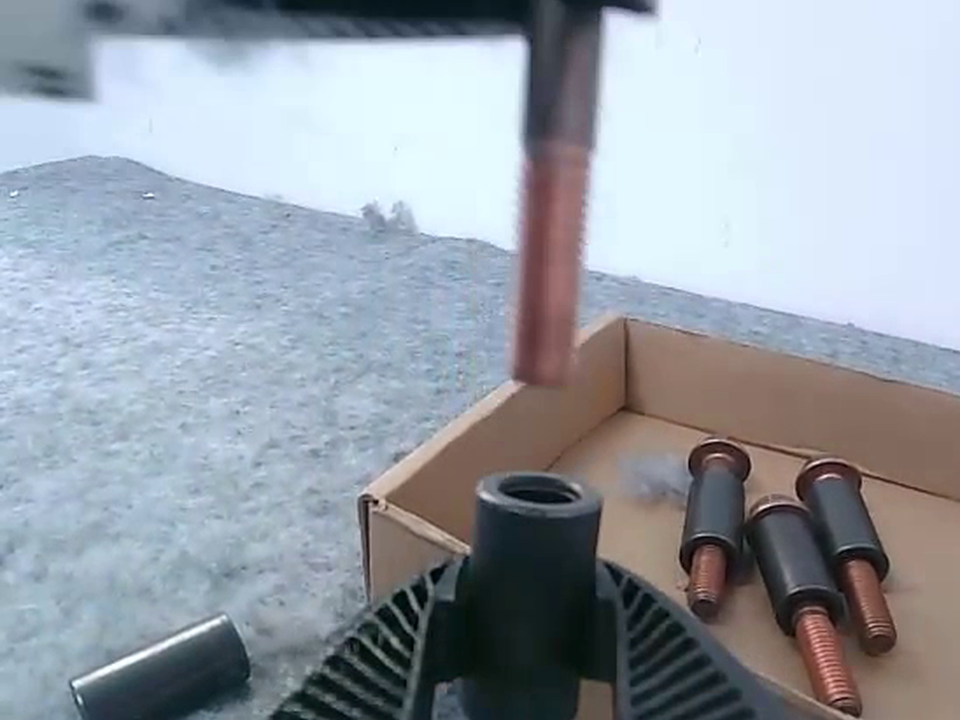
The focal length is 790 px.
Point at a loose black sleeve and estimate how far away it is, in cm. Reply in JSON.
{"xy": [163, 682], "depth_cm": 18.7}
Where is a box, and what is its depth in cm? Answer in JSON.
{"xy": [824, 405], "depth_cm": 28.4}
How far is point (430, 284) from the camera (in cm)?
44.2
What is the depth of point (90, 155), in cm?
65.8
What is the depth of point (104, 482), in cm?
28.0
